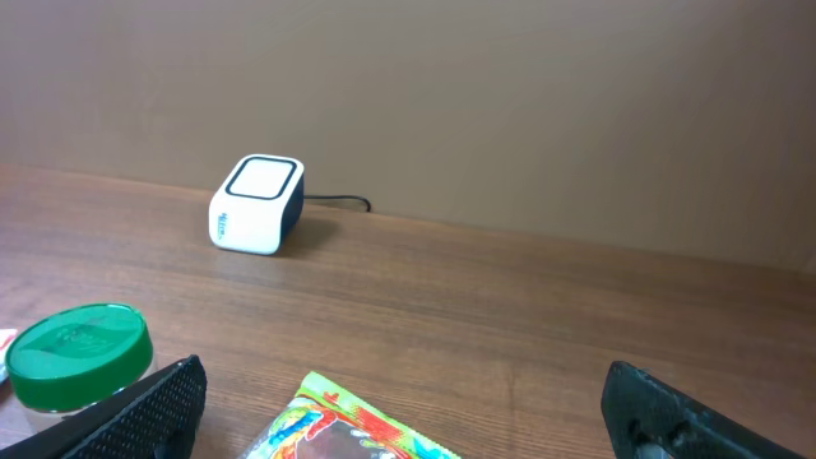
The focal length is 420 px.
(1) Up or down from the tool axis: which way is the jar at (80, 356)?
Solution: Down
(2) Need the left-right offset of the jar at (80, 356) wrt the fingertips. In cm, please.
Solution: Left by 17.7 cm
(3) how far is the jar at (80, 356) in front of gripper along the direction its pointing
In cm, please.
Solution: 10.1 cm
